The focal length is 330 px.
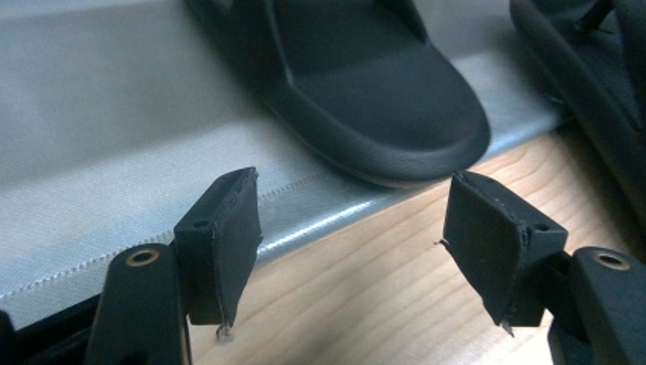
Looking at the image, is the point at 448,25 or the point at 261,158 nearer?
the point at 261,158

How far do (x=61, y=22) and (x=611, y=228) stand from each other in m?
0.341

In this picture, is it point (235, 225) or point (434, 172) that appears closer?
point (235, 225)

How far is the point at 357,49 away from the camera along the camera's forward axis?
0.545 feet

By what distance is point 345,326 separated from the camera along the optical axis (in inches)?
4.75

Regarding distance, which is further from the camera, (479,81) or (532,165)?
(479,81)

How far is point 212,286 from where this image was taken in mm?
70

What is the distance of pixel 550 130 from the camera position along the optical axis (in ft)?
0.635

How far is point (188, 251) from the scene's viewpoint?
0.223ft

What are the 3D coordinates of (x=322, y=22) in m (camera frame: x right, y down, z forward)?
(-0.001, -0.086, 0.175)

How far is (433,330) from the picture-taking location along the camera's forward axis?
0.123 meters

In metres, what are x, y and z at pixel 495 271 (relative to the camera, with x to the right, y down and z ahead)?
(0.038, 0.019, 0.072)

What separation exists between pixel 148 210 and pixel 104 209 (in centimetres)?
1.8

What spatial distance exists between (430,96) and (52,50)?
0.220 m

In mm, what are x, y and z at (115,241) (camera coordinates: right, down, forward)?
(-82, 23, 129)

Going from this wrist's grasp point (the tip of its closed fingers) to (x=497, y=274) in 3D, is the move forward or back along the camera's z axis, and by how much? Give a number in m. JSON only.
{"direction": "back", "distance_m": 0.042}

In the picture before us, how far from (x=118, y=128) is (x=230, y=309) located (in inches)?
5.25

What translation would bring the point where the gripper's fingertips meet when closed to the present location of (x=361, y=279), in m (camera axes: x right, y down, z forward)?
(0.006, 0.031, 0.018)

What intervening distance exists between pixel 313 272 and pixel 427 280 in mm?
47

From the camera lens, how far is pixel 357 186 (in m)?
0.151

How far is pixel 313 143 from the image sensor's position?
0.137m

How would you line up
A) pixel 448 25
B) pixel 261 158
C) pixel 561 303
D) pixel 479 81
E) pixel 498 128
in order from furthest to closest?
pixel 448 25
pixel 479 81
pixel 498 128
pixel 261 158
pixel 561 303

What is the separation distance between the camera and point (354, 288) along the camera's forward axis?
12.9 cm

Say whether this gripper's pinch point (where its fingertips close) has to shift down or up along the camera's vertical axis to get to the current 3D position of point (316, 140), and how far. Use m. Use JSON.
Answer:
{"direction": "up", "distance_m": 0.025}

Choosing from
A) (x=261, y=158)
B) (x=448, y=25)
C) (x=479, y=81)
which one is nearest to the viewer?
(x=261, y=158)

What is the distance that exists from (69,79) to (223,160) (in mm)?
108

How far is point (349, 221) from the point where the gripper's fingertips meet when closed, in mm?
31
